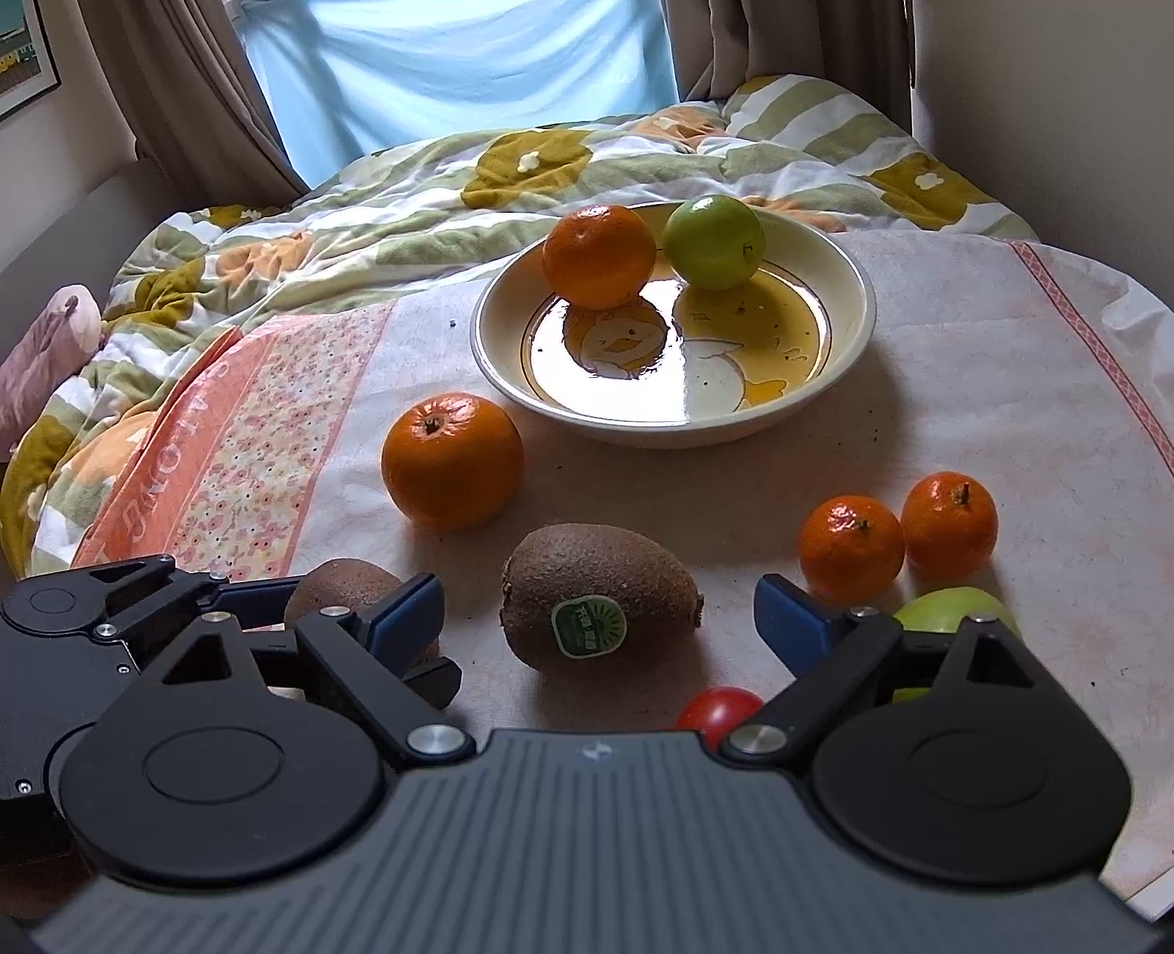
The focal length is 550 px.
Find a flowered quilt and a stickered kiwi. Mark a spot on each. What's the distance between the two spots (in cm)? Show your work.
Flowered quilt: pixel (367, 213), depth ≈ 94.8 cm
Stickered kiwi: pixel (599, 597), depth ≈ 15.3 cm
Offset across the image ≈ 68.3 cm
Depth offset = 94.8 − 15.3 = 79.5 cm
Distance = √(offset across the image² + depth offset²) = √(68.3² + 79.5²) = 104.8 cm
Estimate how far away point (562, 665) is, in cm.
15.2
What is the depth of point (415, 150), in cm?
106.5
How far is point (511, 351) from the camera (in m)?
0.278
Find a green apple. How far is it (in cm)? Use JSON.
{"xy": [713, 240], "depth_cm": 26.4}
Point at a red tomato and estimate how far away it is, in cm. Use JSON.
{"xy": [724, 709], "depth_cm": 13.9}
